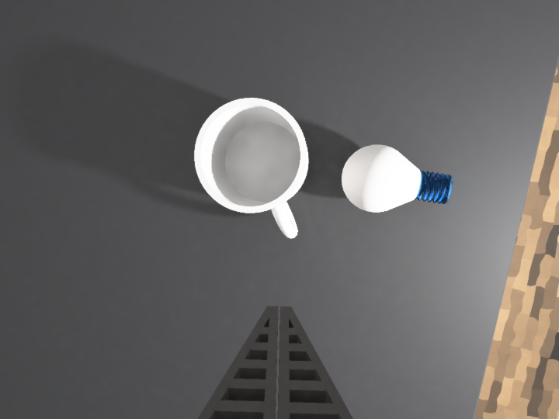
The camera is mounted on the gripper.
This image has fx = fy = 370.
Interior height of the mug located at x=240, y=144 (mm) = 68
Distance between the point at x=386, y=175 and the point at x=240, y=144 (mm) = 142
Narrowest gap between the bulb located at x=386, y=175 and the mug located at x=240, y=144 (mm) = 30
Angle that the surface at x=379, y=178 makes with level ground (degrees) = 3
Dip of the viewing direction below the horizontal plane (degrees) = 83
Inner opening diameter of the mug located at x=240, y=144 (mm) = 78
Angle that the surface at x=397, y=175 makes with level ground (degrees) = 29
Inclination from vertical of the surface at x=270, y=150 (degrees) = 90
